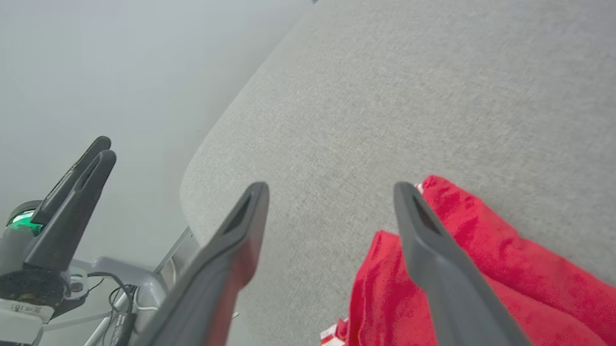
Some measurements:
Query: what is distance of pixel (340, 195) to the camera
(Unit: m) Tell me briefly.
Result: Somewhere near 0.297m.
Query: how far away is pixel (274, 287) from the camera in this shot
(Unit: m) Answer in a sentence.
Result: The depth is 0.308m.
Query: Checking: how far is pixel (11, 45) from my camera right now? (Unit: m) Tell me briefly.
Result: About 0.666m.
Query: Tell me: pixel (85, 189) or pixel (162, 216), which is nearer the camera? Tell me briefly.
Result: Going with pixel (85, 189).
